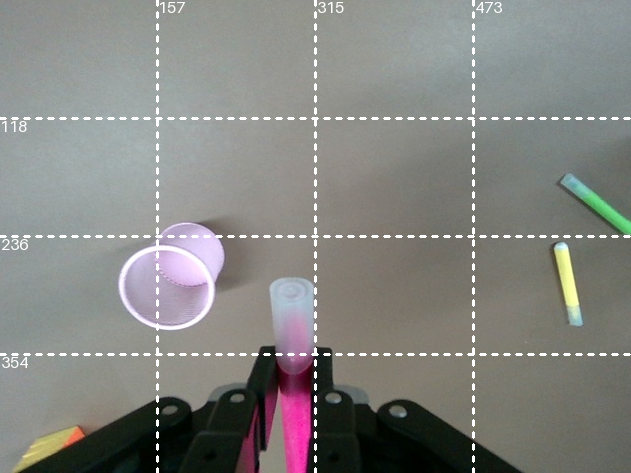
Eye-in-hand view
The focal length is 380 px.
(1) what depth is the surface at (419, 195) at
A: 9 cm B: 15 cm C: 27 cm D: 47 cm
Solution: D
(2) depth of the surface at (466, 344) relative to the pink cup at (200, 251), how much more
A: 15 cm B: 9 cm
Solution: A
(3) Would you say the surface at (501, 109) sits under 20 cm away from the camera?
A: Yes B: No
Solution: B
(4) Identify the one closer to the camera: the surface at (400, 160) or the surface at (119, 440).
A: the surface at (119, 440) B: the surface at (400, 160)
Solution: A
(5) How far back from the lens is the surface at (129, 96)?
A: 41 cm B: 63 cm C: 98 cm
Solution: A
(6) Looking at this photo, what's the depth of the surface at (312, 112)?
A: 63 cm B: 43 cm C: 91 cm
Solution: B
